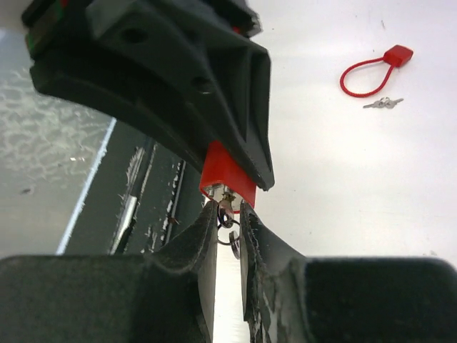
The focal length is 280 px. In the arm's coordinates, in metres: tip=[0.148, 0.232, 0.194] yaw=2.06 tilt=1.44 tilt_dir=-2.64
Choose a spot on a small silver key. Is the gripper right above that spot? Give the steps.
Small silver key: at (226, 197)
Spot straight below the gripper: (229, 209)
Error right in the image ~ -0.001 m
Error up in the image ~ 0.004 m
Image right, in the arm's axes = (cos(yaw), sin(yaw)) = (cos(2.06), sin(2.06)) = (-0.470, 0.883)
Image up, in the arm's axes = (-sin(yaw), cos(yaw)) = (-0.883, -0.470)
Move = error right * image right + error up * image up = -0.001 * (-0.470, 0.883) + 0.004 * (-0.883, -0.470) = (-0.003, -0.003) m
New position = tip + move = (0.148, 0.232) + (-0.003, -0.003) = (0.145, 0.229) m
Distance to move = sqrt((-0.003)**2 + (-0.003)**2) = 0.004 m
Lined up (within 0.02 m)? 0.004 < 0.02, so yes
